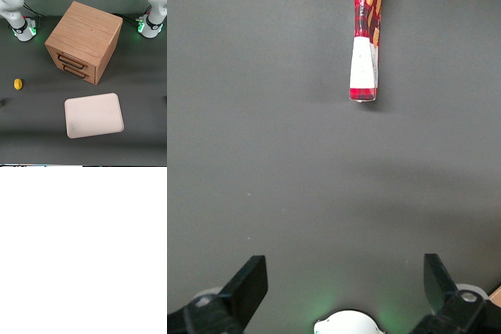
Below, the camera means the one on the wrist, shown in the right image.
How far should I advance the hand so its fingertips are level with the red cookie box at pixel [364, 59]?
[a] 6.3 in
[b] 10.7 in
b
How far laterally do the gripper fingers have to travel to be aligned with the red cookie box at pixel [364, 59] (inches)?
right by 0.6 in
